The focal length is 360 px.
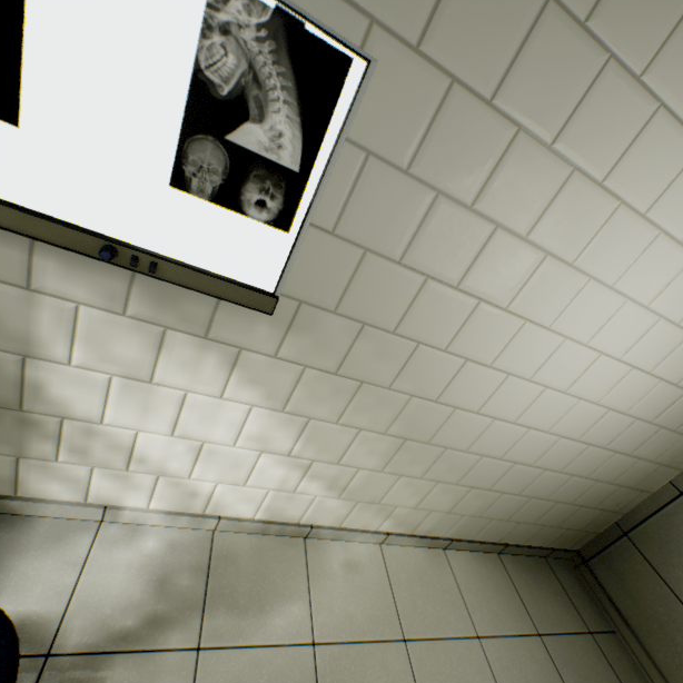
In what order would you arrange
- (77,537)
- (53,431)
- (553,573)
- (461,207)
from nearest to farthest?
(461,207) < (53,431) < (77,537) < (553,573)

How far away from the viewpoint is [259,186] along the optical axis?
91 centimetres

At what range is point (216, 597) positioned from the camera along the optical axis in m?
1.59

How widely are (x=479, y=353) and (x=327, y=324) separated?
2.21ft

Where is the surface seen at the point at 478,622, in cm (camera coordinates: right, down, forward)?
(80, 162, 204)

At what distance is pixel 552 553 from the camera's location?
2.72m

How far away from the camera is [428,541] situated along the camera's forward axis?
227 cm

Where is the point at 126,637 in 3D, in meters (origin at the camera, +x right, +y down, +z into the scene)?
(-0.82, 1.13, 1.36)

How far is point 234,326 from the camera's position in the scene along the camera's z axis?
1228mm

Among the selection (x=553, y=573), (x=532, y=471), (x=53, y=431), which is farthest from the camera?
(x=553, y=573)

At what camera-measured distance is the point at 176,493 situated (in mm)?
1643

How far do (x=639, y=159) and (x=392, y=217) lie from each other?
829mm

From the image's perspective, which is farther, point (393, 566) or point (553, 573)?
point (553, 573)

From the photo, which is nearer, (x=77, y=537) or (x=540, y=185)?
(x=540, y=185)

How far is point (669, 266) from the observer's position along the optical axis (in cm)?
140

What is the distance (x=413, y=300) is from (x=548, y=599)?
8.20 feet

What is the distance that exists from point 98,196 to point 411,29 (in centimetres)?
86

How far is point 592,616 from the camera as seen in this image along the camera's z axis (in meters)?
2.45

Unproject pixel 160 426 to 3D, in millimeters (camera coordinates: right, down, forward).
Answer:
(-713, 337, 1414)

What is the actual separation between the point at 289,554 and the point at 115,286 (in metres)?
1.58

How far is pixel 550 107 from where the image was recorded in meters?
1.02

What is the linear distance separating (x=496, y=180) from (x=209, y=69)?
2.76ft

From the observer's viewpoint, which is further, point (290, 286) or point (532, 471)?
point (532, 471)
